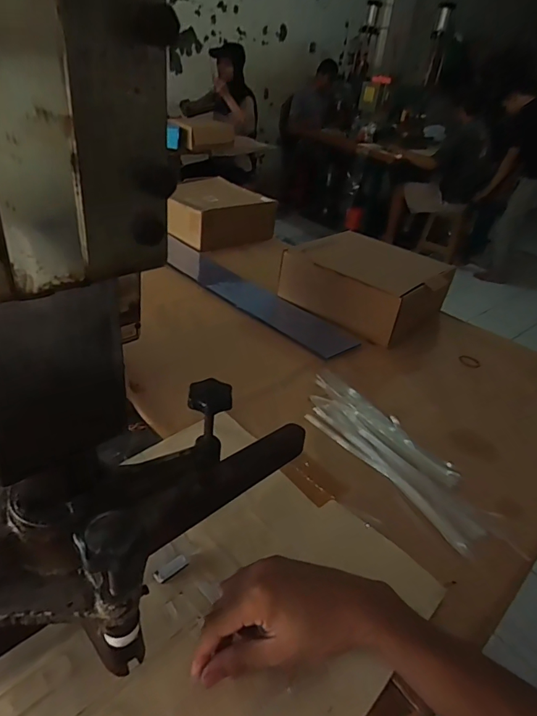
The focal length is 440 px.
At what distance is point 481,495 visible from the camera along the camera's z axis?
1.656 ft

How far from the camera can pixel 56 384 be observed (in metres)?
0.21

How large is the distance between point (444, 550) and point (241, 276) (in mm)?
685

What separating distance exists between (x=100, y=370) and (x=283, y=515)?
304 mm

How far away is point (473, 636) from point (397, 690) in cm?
9.1

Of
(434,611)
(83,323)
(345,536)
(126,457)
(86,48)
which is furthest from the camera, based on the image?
(126,457)

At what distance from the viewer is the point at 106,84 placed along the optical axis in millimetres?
161

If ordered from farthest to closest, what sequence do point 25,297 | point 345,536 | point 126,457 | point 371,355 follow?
point 371,355 → point 126,457 → point 345,536 → point 25,297

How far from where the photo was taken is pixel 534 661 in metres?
1.18

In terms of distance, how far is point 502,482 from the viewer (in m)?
0.52

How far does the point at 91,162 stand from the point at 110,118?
18 mm

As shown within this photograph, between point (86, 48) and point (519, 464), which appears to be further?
point (519, 464)

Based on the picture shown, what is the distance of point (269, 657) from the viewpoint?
1.057 feet

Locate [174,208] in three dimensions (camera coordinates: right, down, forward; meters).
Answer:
(-0.218, -0.349, 1.032)

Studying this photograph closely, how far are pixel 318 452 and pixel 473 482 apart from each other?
0.18m

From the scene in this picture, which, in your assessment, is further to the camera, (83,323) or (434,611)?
(434,611)

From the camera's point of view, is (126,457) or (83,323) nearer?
(83,323)

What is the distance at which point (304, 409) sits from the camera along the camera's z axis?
0.62 meters

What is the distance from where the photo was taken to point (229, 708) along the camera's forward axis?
32.4 cm

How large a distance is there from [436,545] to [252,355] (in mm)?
386

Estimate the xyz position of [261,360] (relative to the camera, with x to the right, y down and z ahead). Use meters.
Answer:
(-0.011, 0.003, 0.714)

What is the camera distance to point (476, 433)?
23.46 inches

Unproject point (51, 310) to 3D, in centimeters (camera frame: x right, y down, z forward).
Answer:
(-9.5, -2.1, 19.5)
